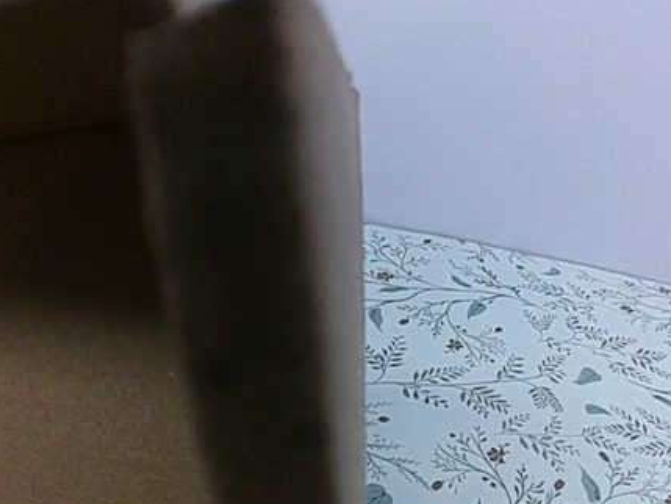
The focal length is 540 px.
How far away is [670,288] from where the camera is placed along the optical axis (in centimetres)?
54.6

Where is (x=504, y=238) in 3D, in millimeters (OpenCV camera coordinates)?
(188, -16, 574)

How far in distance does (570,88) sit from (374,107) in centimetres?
20.0

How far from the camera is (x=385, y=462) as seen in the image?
31.2 centimetres

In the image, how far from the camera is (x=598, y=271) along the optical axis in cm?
55.7

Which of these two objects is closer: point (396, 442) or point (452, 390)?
point (396, 442)

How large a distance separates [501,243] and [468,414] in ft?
0.887

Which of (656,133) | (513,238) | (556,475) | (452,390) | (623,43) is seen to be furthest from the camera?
(513,238)

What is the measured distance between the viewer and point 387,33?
493 millimetres

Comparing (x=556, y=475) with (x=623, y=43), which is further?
(x=623, y=43)

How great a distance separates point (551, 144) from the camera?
1.687ft

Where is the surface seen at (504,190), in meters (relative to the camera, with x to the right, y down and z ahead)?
(0.179, -0.067, 0.548)

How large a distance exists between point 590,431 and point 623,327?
0.535 ft

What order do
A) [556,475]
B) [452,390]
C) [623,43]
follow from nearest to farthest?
[556,475] < [452,390] < [623,43]

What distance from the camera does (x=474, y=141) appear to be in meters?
0.529

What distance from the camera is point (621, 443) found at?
13.26 inches

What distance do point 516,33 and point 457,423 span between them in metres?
0.364

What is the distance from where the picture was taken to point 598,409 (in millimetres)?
367

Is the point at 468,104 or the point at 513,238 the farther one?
the point at 513,238

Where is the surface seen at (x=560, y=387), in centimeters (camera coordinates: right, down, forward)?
(17.9, 10.5, 38.7)

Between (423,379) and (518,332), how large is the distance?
117mm

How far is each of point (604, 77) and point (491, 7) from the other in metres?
0.133

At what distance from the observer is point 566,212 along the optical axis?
1.791ft
